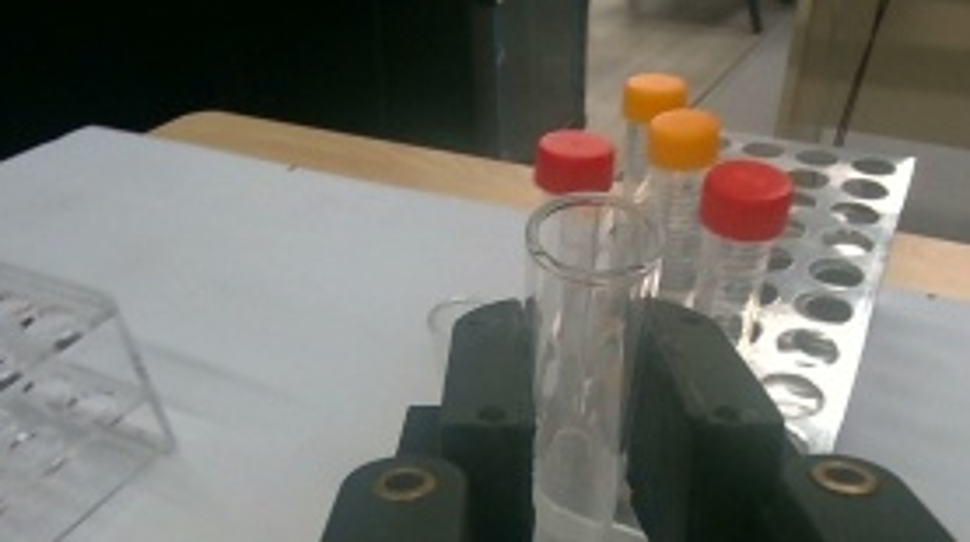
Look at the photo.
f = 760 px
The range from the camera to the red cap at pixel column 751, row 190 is 17.4 centimeters.
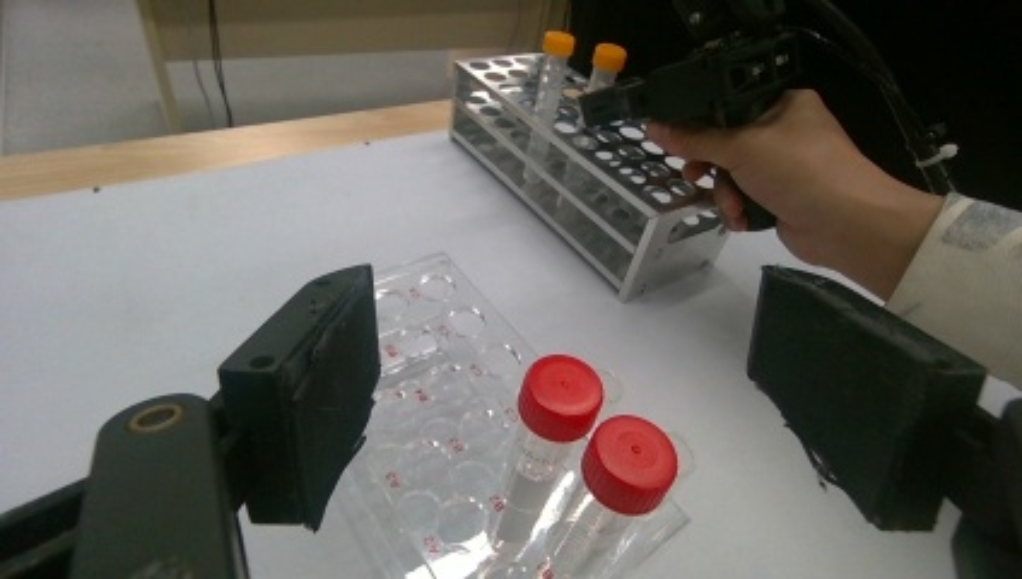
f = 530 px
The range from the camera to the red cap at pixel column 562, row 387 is 13.2 centimeters.
